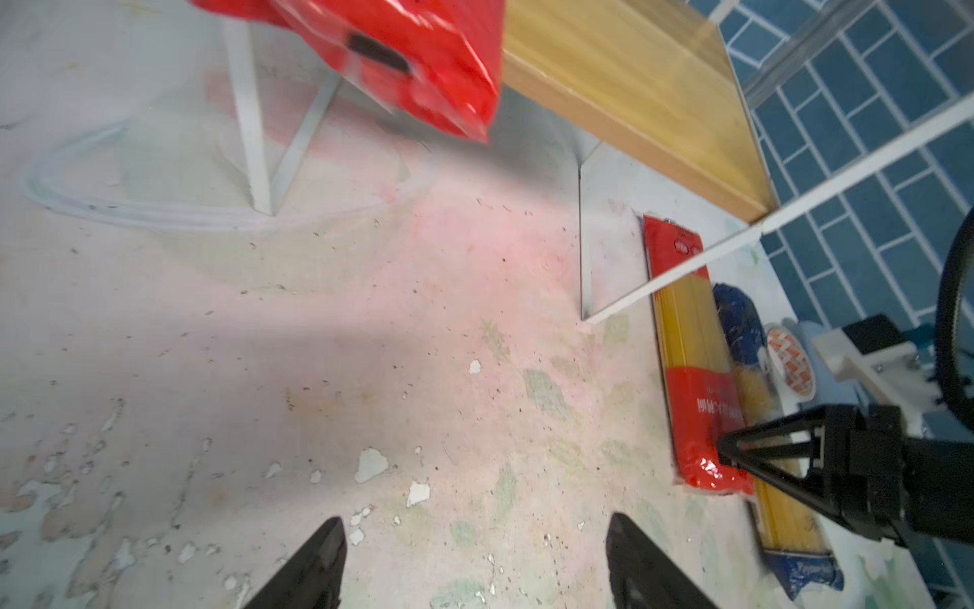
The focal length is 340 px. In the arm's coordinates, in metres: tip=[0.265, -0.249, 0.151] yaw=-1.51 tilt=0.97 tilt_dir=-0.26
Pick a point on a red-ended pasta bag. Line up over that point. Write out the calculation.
Red-ended pasta bag: pixel (417, 52)
Where the gripper would land: (380, 506)
Offset right in the picture ≈ -0.037 m (measured parallel to the ground, though from here the point appears right of the landing spot)
Offset up in the picture ≈ 0.106 m
Picture right, in the arm's axes = (cos(yaw), sin(yaw)) = (cos(-1.51), sin(-1.51)) = (0.061, -0.998)
Picture up, in the arm's axes = (-sin(yaw), cos(yaw)) = (0.998, 0.061)
Move = offset right · picture right + offset up · picture up = -0.037 · (0.061, -0.998) + 0.106 · (0.998, 0.061) = (0.104, 0.043) m
New position = tip + move = (0.265, -0.249) + (0.104, 0.043) = (0.369, -0.206) m
Distance to move = √(0.104² + 0.043²) = 0.113 m
Lined up already (within 0.02 m)? 0.113 ≥ 0.02, so no
